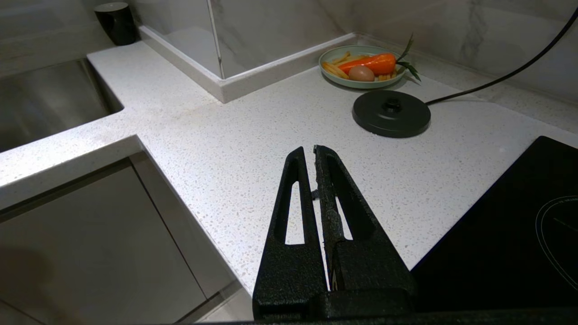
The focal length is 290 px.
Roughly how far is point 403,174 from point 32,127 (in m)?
1.009

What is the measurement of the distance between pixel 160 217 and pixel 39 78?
0.527m

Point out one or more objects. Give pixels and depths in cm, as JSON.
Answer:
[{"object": "counter", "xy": [253, 135], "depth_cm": 52.5}]

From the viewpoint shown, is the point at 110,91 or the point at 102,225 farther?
the point at 110,91

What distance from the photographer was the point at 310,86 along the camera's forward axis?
651mm

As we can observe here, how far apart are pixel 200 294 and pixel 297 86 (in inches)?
31.22

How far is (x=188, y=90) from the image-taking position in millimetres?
650

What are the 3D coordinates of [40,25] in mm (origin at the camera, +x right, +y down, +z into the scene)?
(-705, -383, 821)

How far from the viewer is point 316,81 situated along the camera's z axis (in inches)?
26.29

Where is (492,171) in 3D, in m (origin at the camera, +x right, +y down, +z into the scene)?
(0.311, 0.016, 0.444)

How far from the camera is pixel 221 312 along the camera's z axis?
1.100 metres

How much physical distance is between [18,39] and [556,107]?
1.288 meters

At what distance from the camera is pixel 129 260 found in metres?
0.709

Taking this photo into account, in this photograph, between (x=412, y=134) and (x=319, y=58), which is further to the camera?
(x=319, y=58)

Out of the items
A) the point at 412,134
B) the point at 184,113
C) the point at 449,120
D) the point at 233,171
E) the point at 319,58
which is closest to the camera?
the point at 233,171

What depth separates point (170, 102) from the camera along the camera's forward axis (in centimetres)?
61.6

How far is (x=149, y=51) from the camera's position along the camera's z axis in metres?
0.822

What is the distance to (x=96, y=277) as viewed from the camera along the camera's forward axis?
0.673 metres
